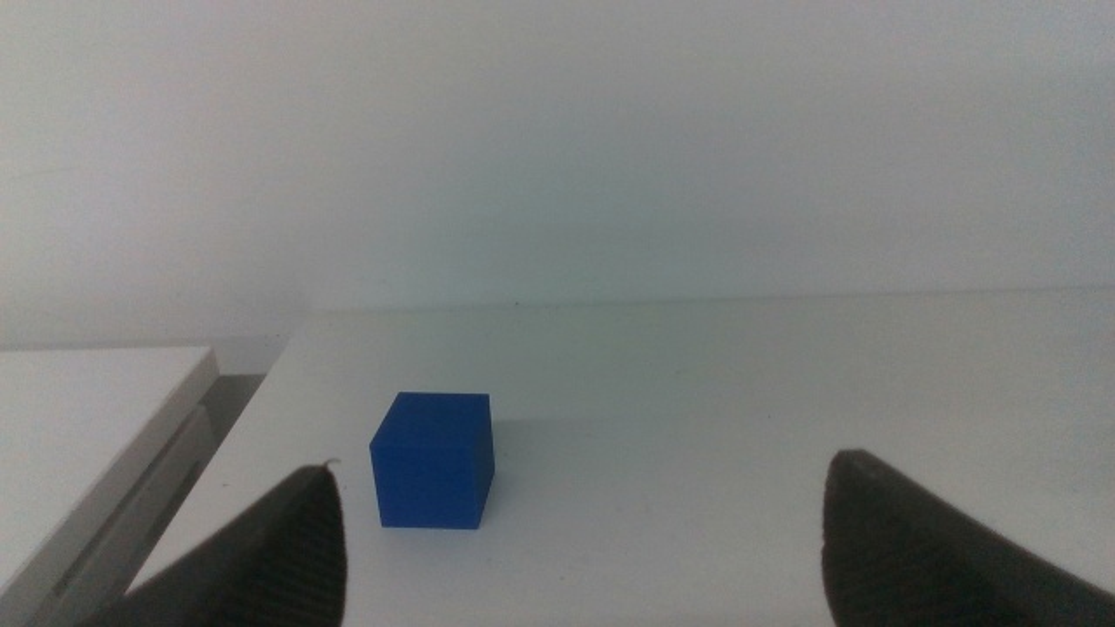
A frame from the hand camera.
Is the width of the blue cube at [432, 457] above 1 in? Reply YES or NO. YES
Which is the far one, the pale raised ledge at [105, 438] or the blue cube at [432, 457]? The pale raised ledge is deeper.
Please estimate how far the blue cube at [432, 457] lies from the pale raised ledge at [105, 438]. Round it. 10 in
